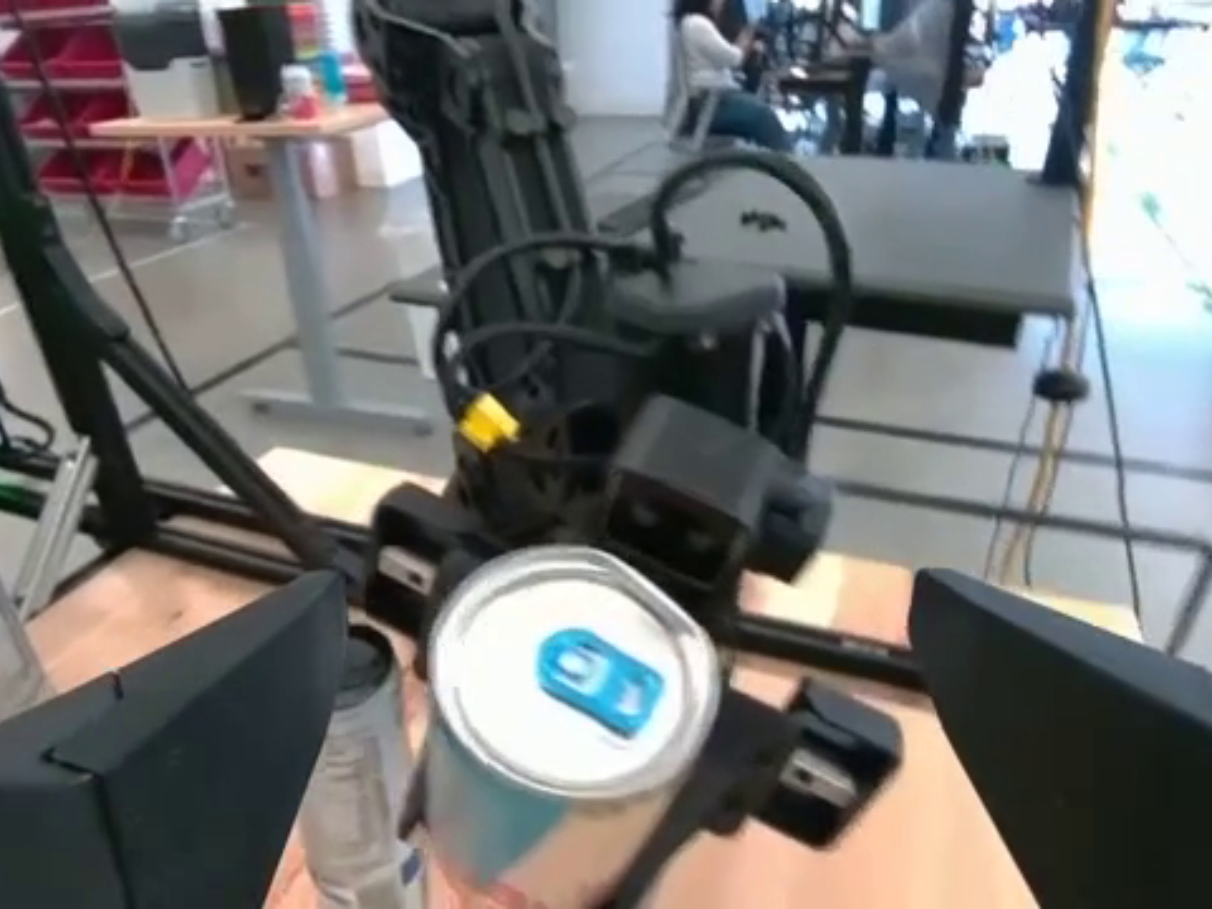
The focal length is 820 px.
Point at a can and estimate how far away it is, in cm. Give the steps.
Location: (571, 657)
Edges: (430, 719), (705, 735)
Size in the image = sqrt((705 - 430)^2 + (735 - 719)^2) = 275 px
Real size: about 4.9 cm
Depth = focal length * real size / size in the image = 820 * 4.9 / 275 = 14.6 cm
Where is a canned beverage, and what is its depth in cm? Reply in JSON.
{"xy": [362, 867], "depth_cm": 36.8}
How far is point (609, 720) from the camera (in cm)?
14.4
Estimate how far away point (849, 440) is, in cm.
250.3
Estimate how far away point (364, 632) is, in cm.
36.5
